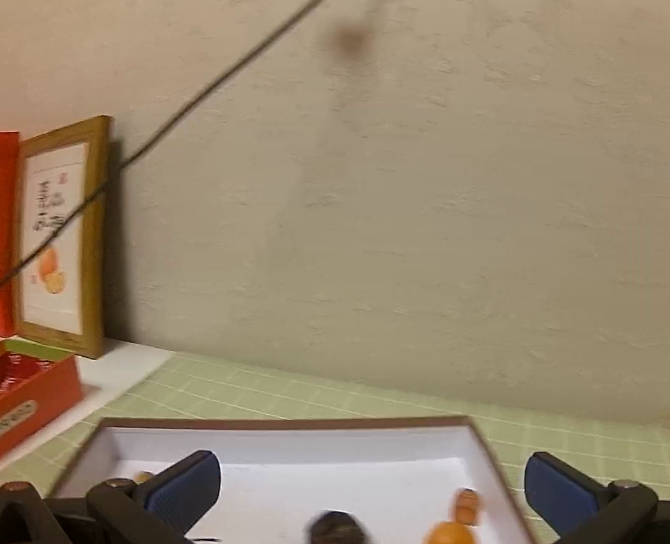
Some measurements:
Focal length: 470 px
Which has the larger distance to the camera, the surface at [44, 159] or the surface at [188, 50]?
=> The surface at [44, 159].
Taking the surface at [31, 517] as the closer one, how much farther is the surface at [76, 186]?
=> 0.542 m.
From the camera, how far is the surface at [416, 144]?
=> 0.481 m.
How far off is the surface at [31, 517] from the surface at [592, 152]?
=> 0.496 m.
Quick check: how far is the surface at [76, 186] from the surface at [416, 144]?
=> 0.479 m.
